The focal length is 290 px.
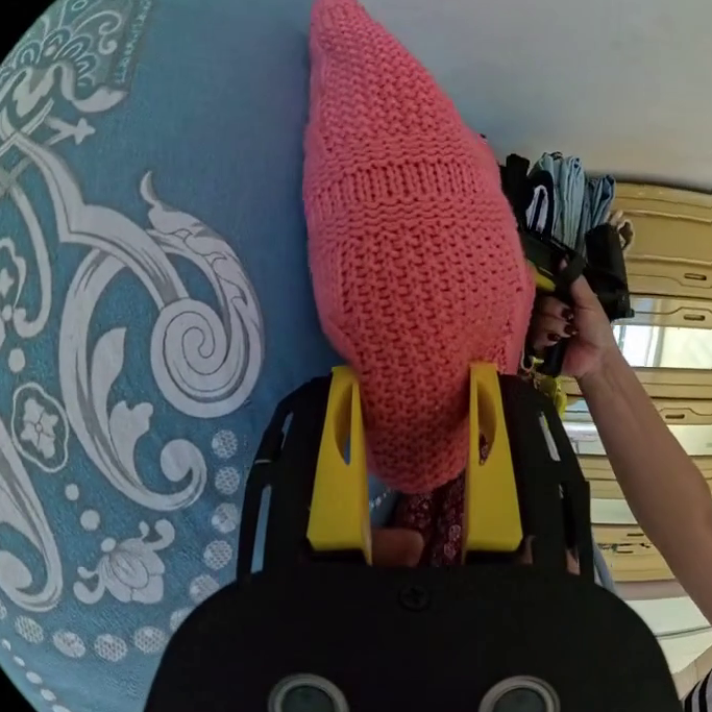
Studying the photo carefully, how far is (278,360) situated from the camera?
0.181 meters

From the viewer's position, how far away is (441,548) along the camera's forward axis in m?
0.226

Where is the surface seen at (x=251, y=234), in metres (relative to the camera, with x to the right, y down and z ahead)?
(-0.062, -0.070, 0.160)

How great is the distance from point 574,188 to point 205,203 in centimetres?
53.7

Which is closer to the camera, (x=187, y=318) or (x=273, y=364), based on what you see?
(x=187, y=318)

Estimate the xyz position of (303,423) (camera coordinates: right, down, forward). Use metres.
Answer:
(-0.018, 0.022, 0.095)

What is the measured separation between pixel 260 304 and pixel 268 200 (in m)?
0.065

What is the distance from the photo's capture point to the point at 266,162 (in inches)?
6.32

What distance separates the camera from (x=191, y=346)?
0.440 feet

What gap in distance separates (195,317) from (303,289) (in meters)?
0.080

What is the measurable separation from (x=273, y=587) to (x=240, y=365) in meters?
0.126

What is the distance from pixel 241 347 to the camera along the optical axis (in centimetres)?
15.9

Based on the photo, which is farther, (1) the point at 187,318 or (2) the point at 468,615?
(1) the point at 187,318

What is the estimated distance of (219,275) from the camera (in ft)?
0.477

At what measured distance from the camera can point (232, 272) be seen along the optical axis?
152 mm

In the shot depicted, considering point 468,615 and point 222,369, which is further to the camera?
point 222,369

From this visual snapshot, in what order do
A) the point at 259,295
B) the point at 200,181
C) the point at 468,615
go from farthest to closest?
the point at 259,295 → the point at 200,181 → the point at 468,615

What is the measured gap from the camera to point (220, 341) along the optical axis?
148 mm

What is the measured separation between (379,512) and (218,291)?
0.829 ft

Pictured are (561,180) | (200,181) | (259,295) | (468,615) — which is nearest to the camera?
(468,615)

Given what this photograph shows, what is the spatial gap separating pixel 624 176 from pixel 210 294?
113.6 centimetres

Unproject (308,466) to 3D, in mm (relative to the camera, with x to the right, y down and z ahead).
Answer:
(-15, 31, 81)

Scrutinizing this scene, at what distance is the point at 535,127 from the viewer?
441 millimetres
